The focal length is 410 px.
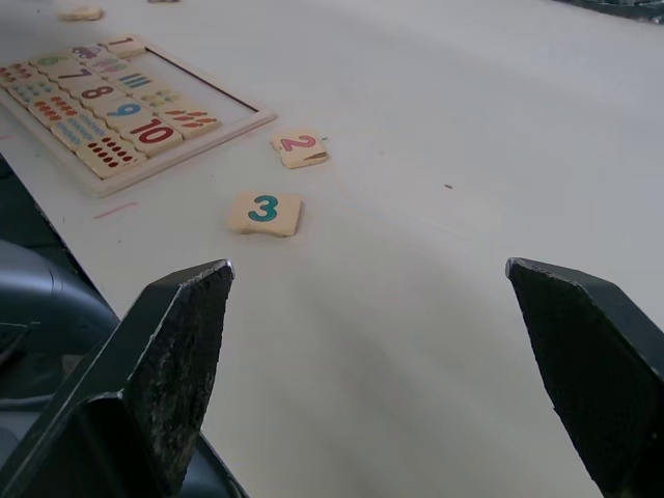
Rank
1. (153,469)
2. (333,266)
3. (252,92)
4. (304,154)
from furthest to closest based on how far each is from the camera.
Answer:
(252,92) > (304,154) > (333,266) > (153,469)

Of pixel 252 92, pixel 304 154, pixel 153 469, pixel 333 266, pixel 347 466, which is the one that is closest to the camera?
pixel 153 469

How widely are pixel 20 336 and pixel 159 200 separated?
35.4 centimetres

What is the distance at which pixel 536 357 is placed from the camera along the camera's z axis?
3.52 inches

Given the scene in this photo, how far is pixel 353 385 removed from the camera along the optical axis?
151 millimetres

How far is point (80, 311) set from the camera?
18.32 inches

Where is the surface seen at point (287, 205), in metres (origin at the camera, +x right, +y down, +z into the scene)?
(-0.024, -0.021, 0.217)

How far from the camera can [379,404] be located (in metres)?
0.146

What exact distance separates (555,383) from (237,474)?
10.0cm

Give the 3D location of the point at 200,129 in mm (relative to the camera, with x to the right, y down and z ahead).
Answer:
(-85, -75, 260)

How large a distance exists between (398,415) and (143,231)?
0.148 meters

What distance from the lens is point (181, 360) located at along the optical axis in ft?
0.233

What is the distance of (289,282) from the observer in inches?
7.23

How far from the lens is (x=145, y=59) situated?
1.117 ft

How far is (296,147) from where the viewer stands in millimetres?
255

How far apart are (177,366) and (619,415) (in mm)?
73

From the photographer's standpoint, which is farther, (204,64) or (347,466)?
(204,64)

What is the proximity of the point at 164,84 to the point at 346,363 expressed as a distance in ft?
0.841

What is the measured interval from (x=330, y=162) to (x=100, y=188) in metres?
0.130

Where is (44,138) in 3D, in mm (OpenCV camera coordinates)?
(-180, -67, 251)

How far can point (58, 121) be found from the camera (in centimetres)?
26.0

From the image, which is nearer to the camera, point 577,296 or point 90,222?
point 577,296
